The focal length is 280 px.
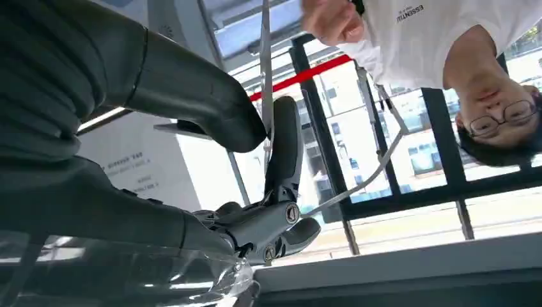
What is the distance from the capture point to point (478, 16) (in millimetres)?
681

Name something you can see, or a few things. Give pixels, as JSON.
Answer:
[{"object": "card", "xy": [266, 77]}]

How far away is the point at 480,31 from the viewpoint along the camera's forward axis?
0.69 meters

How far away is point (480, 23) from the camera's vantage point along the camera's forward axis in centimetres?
68.7
